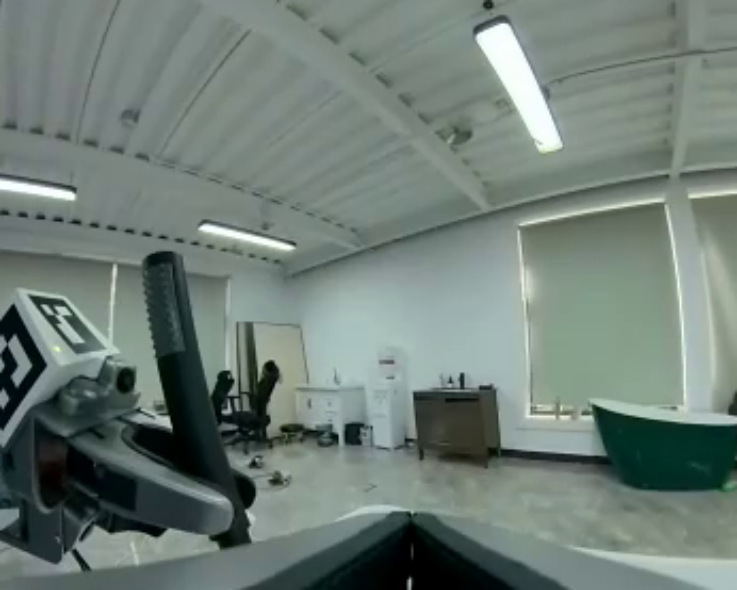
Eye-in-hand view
What distance separates pixel <224, 495> from the camera in metres? Answer in JSON.
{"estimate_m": 0.16}

how far away is pixel <469, 429> from the camera in this shot
[metres] Answer in JSON.
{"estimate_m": 2.93}

Is pixel <478, 514> nearer the camera than pixel <390, 226> is? Answer in JSON.
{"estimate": true}

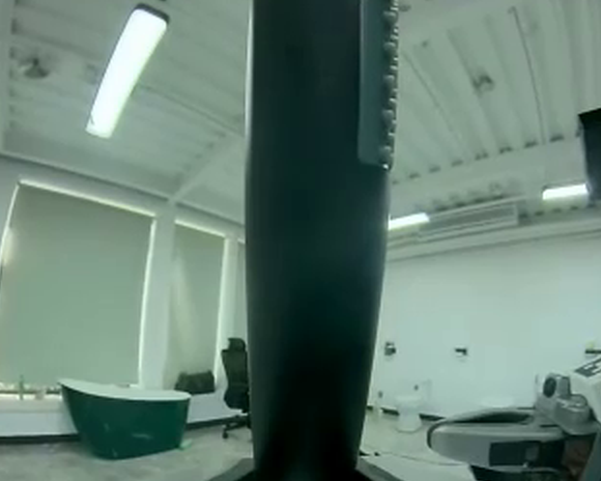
What distance separates pixel <445, 165> from the camera in metres? Answer in JSON.
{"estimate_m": 2.92}

how far away is pixel <503, 122> from the camera in this shot
[metres] Answer in JSON.
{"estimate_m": 2.20}

Is pixel <93, 400> nearer the camera than pixel <435, 304> is? Answer in JSON.
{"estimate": true}

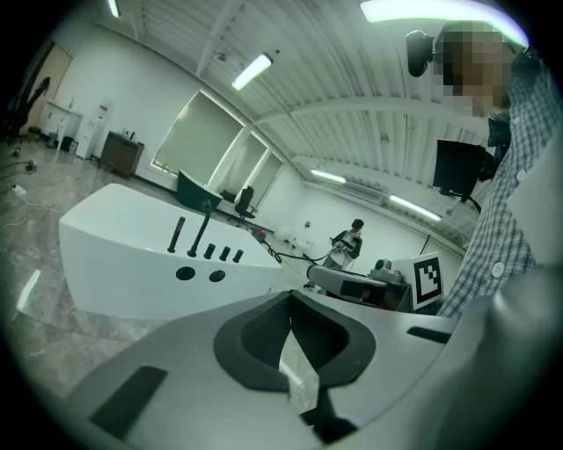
What distance separates pixel <269, 135> from the camera in metres? Answer in JSON.
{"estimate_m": 3.60}

how far away is pixel <406, 238> from the camera in this shot
[metres] Answer in JSON.
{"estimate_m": 2.99}

Is pixel <183, 125> nearer the camera than pixel <220, 167> is? Answer in JSON.
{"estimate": true}

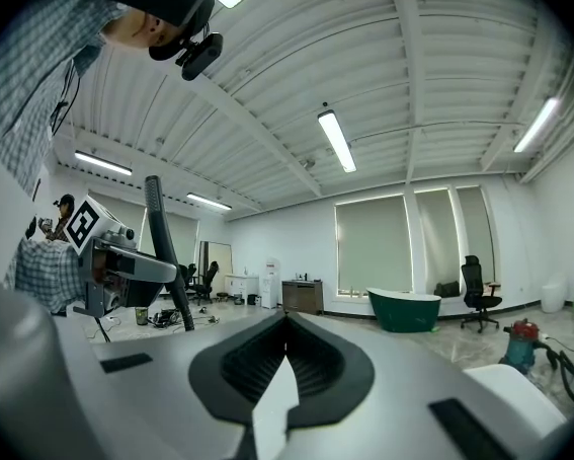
What distance separates pixel <306, 283> from the camera in metres? Answer in JSON.
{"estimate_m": 3.11}

how far away is pixel <342, 121> from the camera in this shot
[metres] Answer in JSON.
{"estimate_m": 1.78}

Is pixel <274, 96> nearer the camera than pixel <350, 184> is? Answer in JSON.
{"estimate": true}

